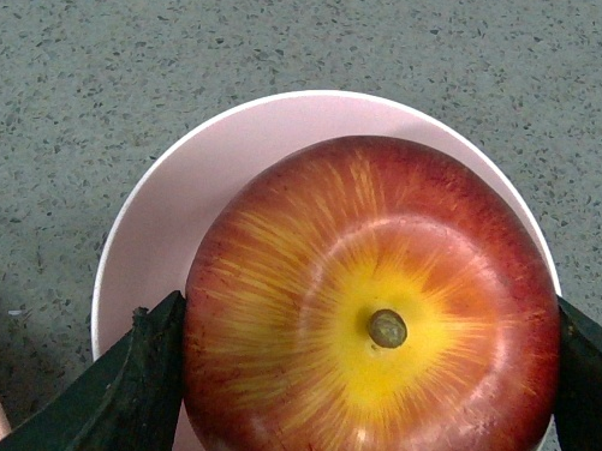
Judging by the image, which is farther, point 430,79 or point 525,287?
point 430,79

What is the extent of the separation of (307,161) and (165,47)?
127 millimetres

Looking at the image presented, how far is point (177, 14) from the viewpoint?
0.196 m

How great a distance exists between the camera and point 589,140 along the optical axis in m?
0.199

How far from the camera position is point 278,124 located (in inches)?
5.24

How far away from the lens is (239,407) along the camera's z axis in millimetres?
78

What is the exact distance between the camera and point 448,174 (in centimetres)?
8.6

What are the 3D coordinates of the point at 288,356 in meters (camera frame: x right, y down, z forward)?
(-0.002, 0.021, 0.078)

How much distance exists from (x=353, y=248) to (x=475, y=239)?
0.021 meters

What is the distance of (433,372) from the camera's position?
78mm

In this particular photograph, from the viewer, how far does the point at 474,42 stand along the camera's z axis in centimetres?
20.9

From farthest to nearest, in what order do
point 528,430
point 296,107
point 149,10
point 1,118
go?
point 149,10 > point 1,118 > point 296,107 > point 528,430

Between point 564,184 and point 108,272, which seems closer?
point 108,272

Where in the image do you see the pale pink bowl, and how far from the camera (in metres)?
[167, 224], 0.129 metres

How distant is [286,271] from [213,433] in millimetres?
30

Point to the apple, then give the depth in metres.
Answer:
(371, 326), 0.079 metres

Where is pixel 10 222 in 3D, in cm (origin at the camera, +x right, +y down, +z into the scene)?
(-9.5, -0.1, 15.8)

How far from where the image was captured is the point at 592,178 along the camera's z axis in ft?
0.631

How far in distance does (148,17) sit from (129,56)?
0.82 inches
